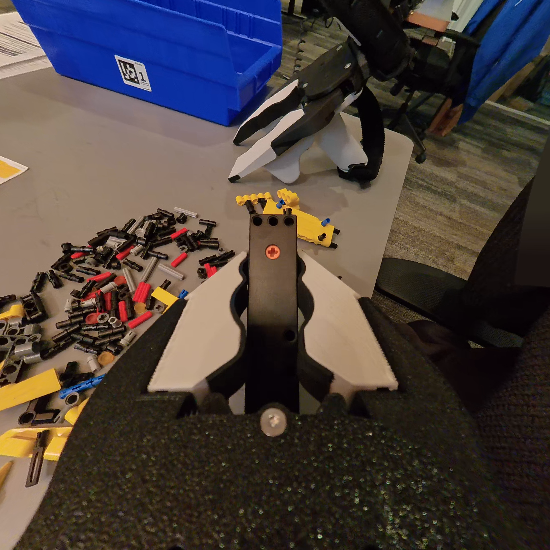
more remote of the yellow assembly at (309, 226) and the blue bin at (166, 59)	The blue bin
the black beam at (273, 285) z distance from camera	4 inches
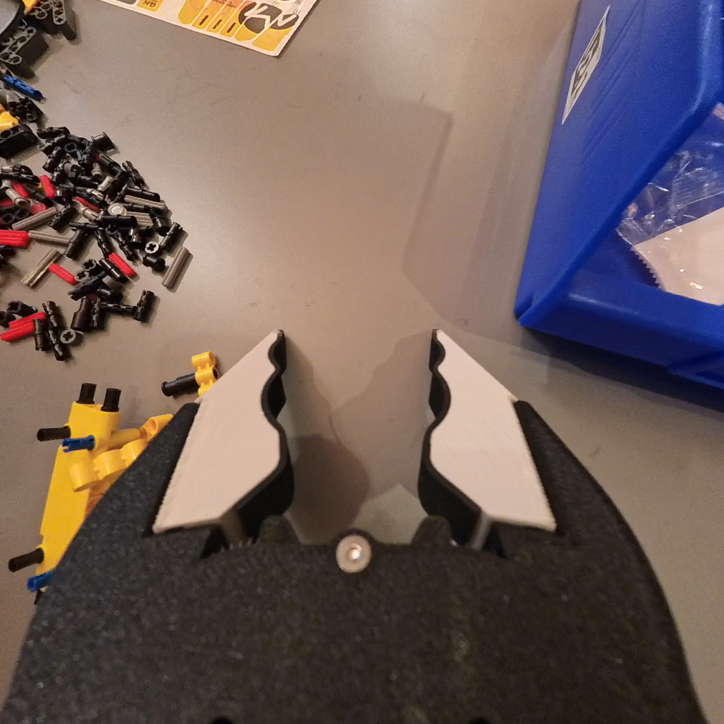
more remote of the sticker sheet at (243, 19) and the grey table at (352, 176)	The sticker sheet
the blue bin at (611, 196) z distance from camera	3 inches
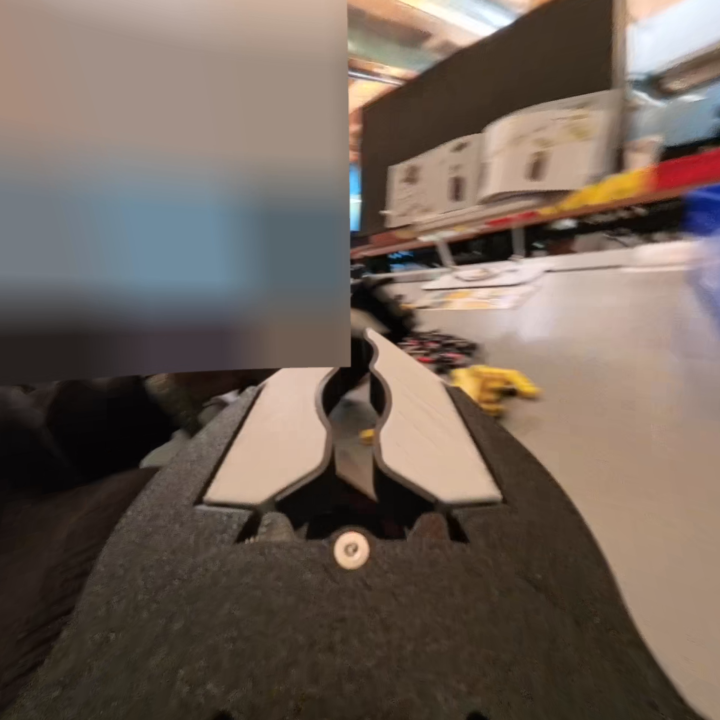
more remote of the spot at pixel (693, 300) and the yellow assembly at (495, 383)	The spot at pixel (693, 300)
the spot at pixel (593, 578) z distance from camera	2 inches
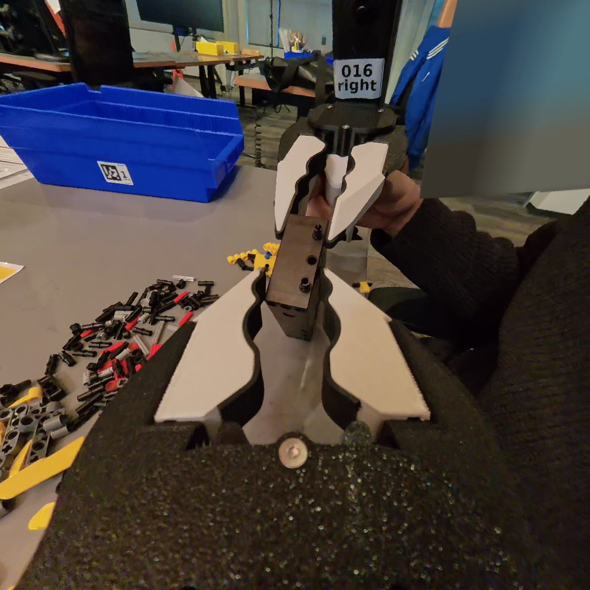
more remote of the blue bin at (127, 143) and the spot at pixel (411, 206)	The blue bin at (127, 143)
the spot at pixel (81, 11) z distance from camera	50 inches
